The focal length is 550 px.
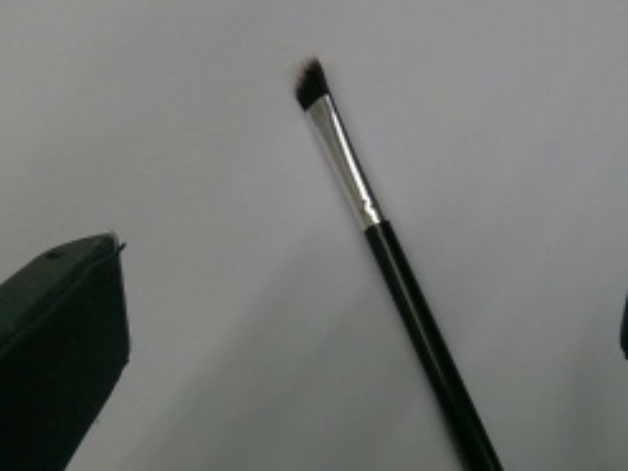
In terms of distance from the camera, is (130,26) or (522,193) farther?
(130,26)

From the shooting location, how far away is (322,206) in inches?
5.87

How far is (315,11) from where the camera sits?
168 millimetres

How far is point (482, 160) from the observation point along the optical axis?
15.0 centimetres

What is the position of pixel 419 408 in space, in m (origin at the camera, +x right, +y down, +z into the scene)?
(0.025, 0.042, 0.133)

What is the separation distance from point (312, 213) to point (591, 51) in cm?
9.5

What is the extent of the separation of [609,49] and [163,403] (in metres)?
0.158

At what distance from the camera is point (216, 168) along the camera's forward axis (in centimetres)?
15.5

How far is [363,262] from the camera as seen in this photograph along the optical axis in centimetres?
14.4

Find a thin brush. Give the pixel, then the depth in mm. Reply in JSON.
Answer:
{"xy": [388, 262], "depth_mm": 143}

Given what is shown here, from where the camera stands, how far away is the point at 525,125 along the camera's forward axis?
0.153m

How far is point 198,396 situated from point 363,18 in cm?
11.9

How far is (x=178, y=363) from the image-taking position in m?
0.140

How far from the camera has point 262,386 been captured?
0.448 feet

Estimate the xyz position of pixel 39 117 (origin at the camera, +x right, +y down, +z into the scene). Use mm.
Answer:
(-82, -35, 163)

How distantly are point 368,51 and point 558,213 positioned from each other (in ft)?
0.234

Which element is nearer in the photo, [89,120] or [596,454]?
[596,454]

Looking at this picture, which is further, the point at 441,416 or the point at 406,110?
the point at 406,110
